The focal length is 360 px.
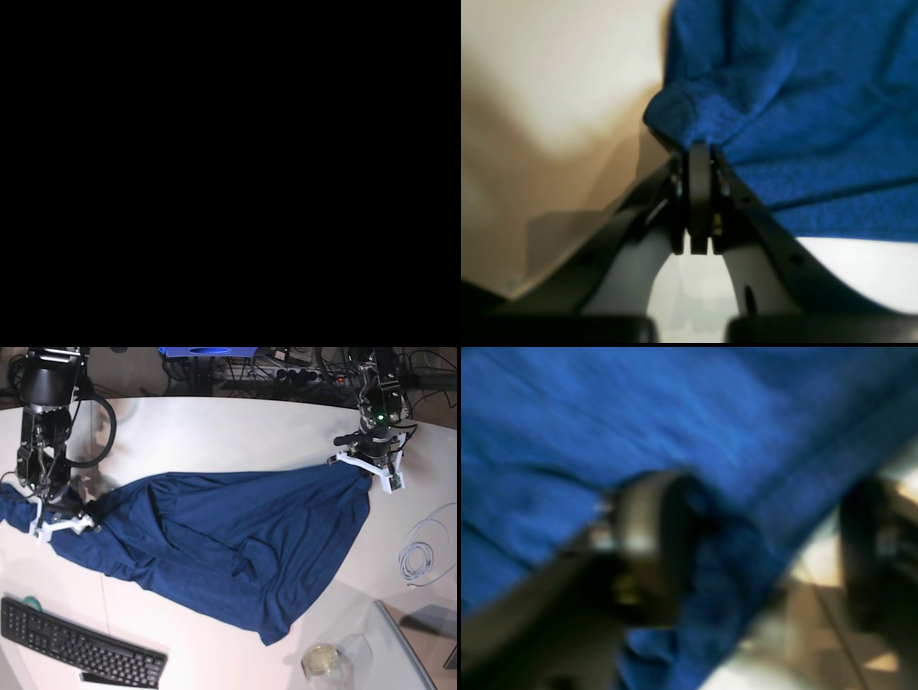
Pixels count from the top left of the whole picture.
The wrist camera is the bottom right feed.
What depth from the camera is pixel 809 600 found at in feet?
0.428

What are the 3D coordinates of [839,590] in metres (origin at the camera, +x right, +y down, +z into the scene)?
(0.055, 0.026, 0.124)

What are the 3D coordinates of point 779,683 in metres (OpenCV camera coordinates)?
(0.038, 0.069, 0.145)

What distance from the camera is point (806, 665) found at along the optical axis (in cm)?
13.7

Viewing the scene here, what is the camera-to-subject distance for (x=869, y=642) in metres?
0.122

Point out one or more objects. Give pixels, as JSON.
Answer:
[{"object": "t-shirt", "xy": [598, 412]}]

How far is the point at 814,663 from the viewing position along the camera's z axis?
5.31 inches

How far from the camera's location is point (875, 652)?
121 mm

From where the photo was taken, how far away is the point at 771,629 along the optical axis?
0.450ft

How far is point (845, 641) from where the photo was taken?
0.127 m

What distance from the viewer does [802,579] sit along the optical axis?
4.98 inches
